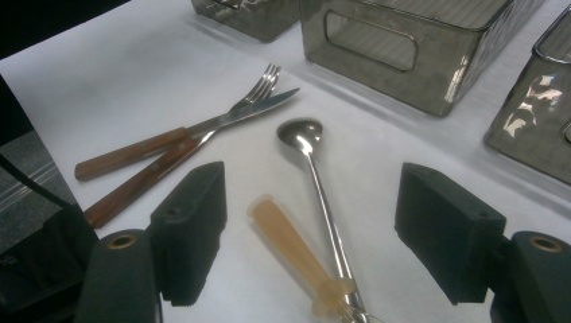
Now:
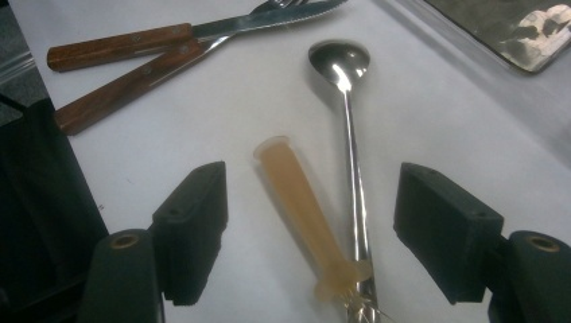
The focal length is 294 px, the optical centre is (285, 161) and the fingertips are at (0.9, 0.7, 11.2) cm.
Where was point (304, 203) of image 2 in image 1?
[291, 241]
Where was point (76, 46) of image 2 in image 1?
[97, 159]
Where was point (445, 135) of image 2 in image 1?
[391, 171]
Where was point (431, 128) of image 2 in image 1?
[380, 168]
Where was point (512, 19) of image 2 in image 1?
[417, 83]
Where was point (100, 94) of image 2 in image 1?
[120, 191]
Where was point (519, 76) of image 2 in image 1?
[434, 119]
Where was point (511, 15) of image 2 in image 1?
[414, 81]
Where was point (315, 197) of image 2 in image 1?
[300, 236]
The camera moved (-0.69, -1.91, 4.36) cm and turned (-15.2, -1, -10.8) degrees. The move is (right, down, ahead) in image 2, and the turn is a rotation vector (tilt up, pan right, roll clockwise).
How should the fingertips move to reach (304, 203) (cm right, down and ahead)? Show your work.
Match in image 1: (291, 241)
Lens distortion: small
With the camera's turn undone = (291, 241) rotated by (15.2, 1, 10.8) degrees = (288, 162)
Parallax in y = 162 - 203 = -41 px
Pixels from centre = 162 - 161 = 1 px
Depth = (focal length * move down - pixels from centre * move ahead) / parallax = (294 * (-1.91) - 1 * 4.36) / (-41) = (-561.54 - 4.36) / (-41) = -565.9 / (-41) = 13.8 cm
Right of the camera = (x - centre x) * depth / focal length = (304 - 285) * 13.8 / 294 = 0.9 cm
Down from the camera = (y - centre y) * depth / focal length = (203 - 161) * 13.8 / 294 = 2.0 cm
From the fingertips = (right, down, depth) - fingertips = (0.9, 2.0, 13.8) - (0.9, 0.7, 11.2) = (0.0, 1.3, 2.6) cm
If I closed now, would that point be between the fingertips? no
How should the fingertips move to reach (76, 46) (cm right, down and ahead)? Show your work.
Match in image 1: (97, 159)
Lens distortion: small
With the camera's turn undone = (97, 159) rotated by (15.2, 1, 10.8) degrees = (106, 43)
Parallax in x = 106 - 76 = 30 px
Pixels from centre = 106 - 285 = -179 px
Depth = (focal length * move right - pixels from centre * move ahead) / parallax = (294 * (-0.69) - (-179) * 4.36) / 30 = (-202.86 - (-780.44)) / 30 = 577.58 / 30 = 19.3 cm
Right of the camera ≈ -13.9 cm
Down from the camera ≈ -7.6 cm
From the fingertips = (right, down, depth) - fingertips = (-13.9, -7.6, 19.3) - (0.9, 0.7, 11.2) = (-14.8, -8.3, 8.1) cm
If I closed now, would that point be between the fingertips? no
